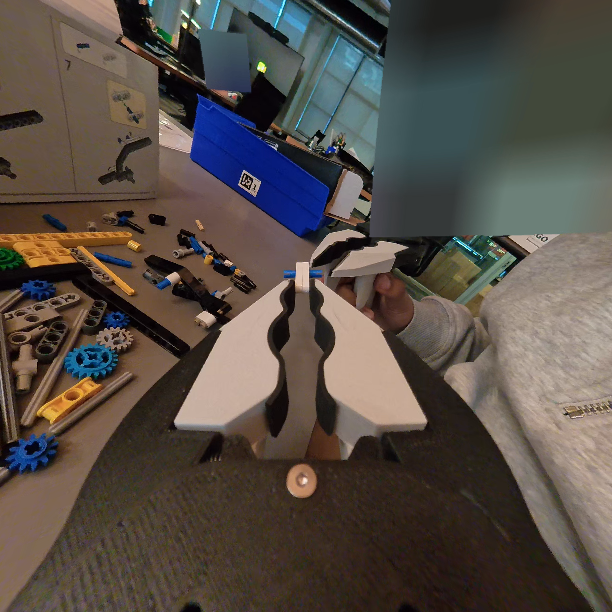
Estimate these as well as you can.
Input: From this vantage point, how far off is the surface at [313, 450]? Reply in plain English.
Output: 7 inches or so.
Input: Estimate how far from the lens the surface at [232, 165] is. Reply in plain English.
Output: The surface at [232, 165] sits about 19 inches away.
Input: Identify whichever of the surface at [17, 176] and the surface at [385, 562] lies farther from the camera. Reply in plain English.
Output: The surface at [17, 176] is farther.
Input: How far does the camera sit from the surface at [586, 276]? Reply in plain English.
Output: It's roughly 8 inches from the lens.
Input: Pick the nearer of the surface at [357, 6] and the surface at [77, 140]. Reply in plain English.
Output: It looks like the surface at [77, 140] is nearer.
